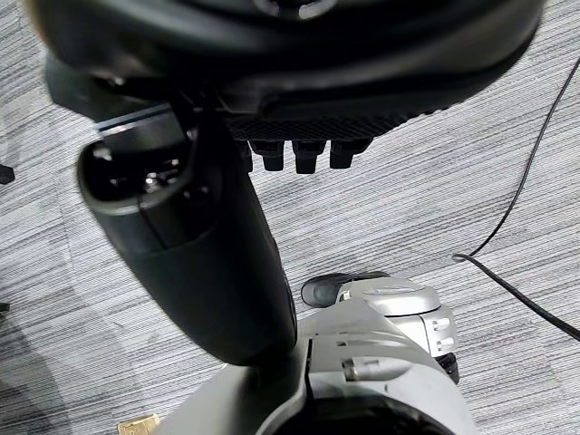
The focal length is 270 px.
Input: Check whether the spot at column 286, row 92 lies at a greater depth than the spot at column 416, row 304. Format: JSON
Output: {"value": false}
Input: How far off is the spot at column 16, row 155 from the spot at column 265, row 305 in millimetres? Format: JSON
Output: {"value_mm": 1108}
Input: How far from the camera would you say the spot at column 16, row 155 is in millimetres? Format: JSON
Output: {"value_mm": 800}
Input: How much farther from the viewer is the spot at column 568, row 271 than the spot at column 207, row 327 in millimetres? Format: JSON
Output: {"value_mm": 472}
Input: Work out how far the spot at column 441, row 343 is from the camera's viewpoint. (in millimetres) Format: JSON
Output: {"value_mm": 256}
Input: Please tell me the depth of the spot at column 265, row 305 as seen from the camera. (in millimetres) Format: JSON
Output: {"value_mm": 72}
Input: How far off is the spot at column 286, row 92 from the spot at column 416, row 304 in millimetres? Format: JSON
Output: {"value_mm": 279}
